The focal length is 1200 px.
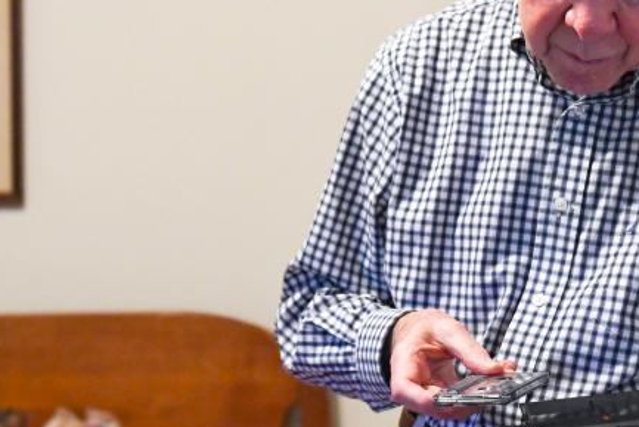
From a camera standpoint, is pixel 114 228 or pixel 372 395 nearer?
pixel 372 395

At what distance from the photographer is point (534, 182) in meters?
1.12

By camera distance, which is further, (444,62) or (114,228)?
(114,228)

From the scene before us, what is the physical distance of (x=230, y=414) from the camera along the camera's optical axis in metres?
2.62

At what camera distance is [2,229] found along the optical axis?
105 inches

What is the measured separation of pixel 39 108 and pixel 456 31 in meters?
1.62

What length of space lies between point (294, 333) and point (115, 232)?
1.49 metres

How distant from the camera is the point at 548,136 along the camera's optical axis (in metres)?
1.13

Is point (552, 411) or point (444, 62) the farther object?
point (444, 62)

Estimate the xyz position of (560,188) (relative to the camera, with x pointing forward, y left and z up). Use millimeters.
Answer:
(1114, -224, 23)

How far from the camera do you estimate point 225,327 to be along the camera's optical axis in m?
2.63

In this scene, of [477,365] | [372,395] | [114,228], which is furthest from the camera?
[114,228]

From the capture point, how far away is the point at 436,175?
117 centimetres

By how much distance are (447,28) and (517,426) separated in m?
0.42

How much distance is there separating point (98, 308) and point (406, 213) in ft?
5.30

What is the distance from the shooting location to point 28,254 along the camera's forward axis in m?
2.67

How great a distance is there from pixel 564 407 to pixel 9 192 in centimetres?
189

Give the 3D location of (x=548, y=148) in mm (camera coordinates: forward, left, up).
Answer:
(1128, -216, 61)

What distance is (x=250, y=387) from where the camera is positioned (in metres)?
2.62

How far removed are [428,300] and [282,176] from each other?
151cm

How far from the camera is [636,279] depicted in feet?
3.49

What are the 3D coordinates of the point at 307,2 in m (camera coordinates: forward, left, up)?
(2.63, 0.03, 0.46)

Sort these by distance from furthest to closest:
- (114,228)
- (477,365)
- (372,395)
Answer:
(114,228), (372,395), (477,365)
